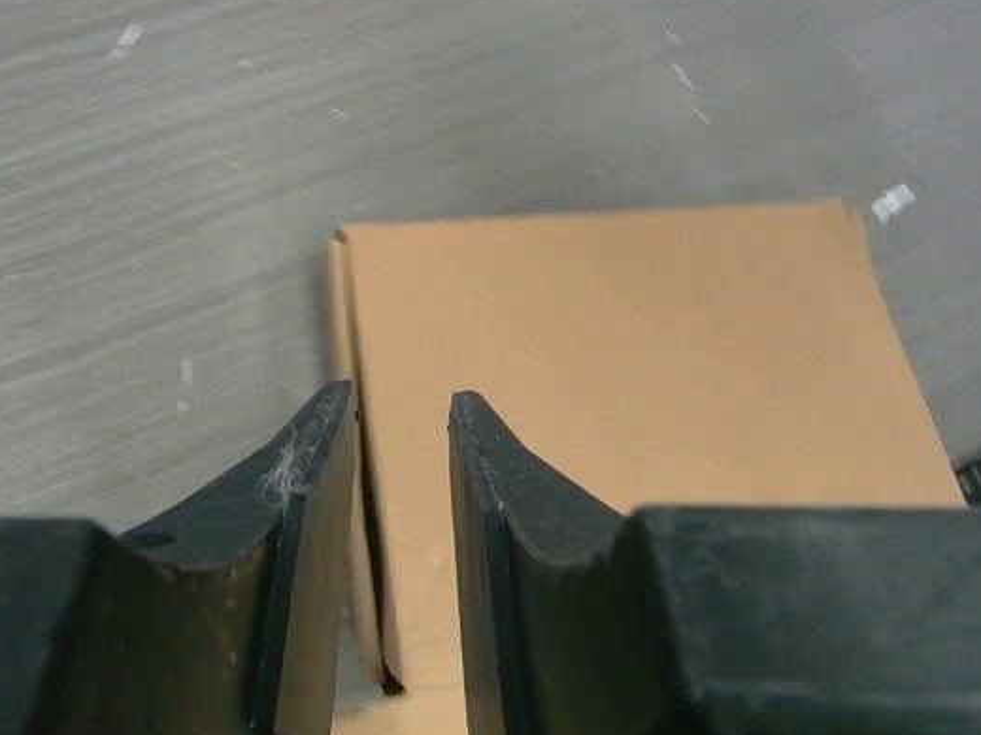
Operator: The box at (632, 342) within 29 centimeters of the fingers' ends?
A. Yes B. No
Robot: A
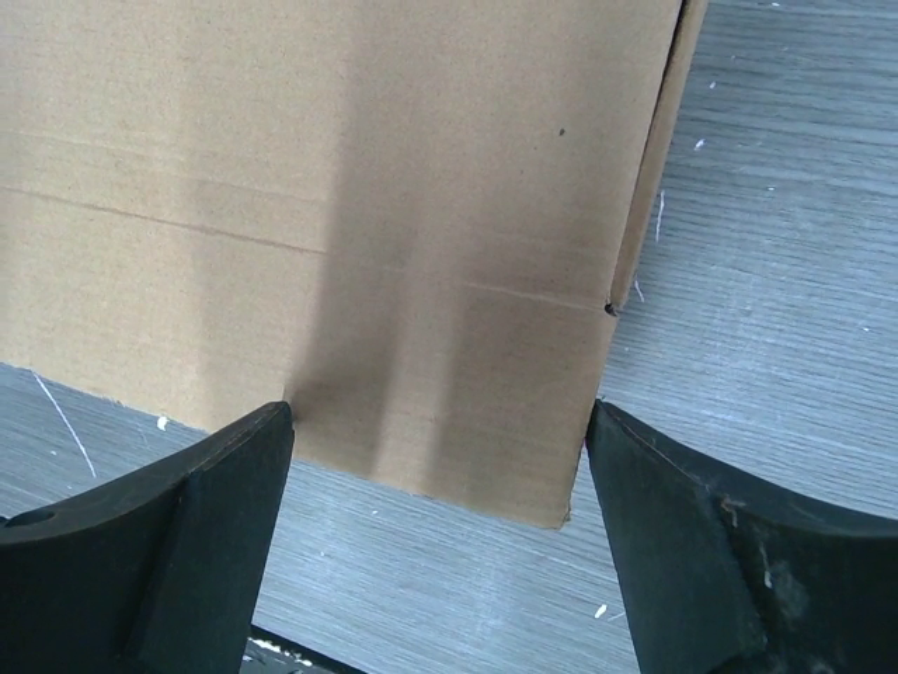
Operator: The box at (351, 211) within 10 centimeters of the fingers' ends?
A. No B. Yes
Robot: B
